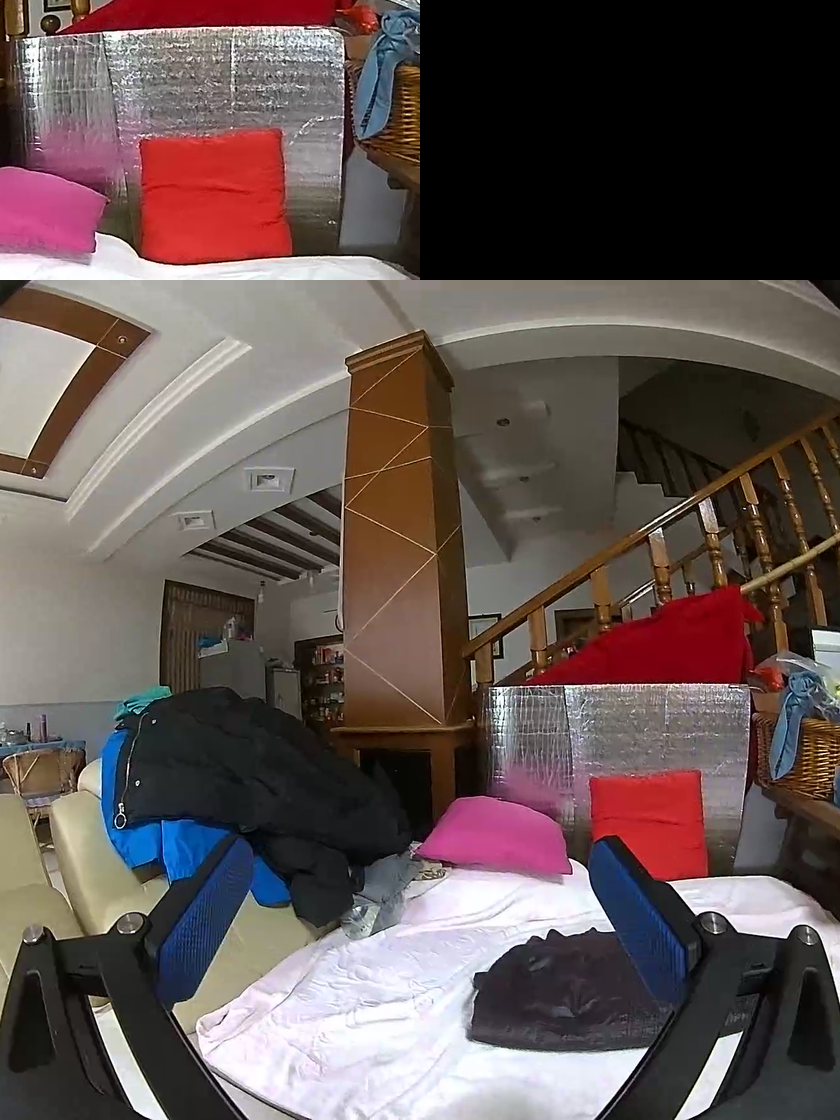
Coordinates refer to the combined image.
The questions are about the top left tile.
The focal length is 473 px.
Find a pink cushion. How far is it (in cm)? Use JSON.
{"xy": [14, 212], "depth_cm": 99.0}
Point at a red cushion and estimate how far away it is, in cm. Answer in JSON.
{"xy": [209, 196], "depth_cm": 122.2}
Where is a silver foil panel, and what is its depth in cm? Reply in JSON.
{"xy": [221, 85], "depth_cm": 130.1}
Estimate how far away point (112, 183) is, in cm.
139.9
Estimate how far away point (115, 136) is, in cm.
136.8
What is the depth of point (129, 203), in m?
1.407
